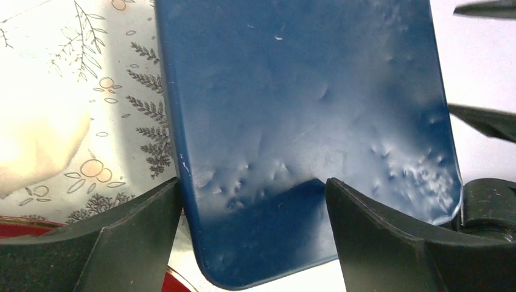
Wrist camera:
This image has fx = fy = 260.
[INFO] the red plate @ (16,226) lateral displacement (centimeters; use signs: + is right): -10.8
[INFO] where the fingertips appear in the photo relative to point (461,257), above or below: above
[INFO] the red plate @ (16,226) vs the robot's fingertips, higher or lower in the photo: lower
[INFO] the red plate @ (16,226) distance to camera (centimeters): 11.7
